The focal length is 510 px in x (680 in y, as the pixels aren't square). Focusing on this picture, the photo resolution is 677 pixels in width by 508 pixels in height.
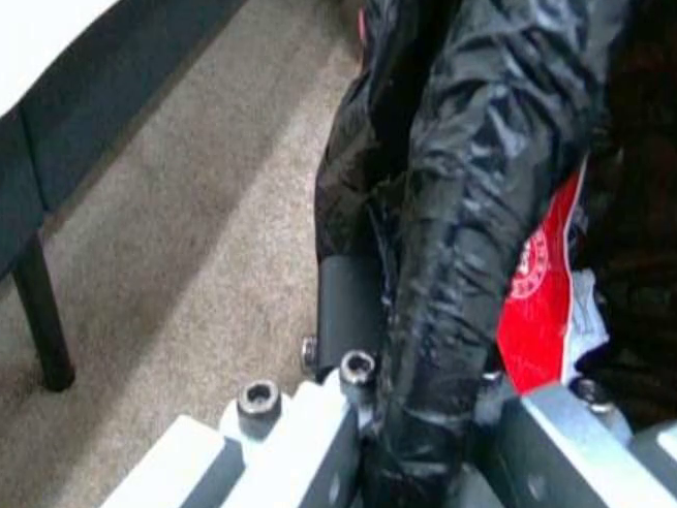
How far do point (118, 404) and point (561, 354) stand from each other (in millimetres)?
408

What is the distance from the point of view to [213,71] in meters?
0.783

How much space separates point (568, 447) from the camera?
0.244ft

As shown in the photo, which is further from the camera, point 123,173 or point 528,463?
point 123,173

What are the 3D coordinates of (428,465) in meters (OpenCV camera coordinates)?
(0.014, 0.025, 0.079)

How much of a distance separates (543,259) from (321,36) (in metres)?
0.700

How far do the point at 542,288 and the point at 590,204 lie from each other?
0.045 metres

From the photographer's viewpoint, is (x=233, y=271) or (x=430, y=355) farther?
(x=233, y=271)

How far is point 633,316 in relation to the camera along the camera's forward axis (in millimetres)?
276

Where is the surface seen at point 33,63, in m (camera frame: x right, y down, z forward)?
(-0.127, -0.060, 0.209)

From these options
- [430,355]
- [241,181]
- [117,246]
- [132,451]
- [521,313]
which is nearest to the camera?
[430,355]

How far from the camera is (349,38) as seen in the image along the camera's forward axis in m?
0.927

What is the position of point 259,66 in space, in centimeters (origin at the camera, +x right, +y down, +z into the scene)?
(-12.8, -22.9, 81.8)

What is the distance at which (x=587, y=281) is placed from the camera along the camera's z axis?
0.986 feet

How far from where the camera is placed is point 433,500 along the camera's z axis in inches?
3.21

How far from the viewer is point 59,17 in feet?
0.704

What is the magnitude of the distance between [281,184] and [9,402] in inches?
14.54

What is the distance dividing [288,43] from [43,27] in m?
0.694

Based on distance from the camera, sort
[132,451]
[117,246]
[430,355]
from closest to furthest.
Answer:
1. [430,355]
2. [132,451]
3. [117,246]

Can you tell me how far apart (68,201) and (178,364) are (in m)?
0.215

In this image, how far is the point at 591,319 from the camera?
300 millimetres

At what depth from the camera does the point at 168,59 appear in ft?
1.479

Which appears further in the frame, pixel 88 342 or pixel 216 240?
pixel 216 240
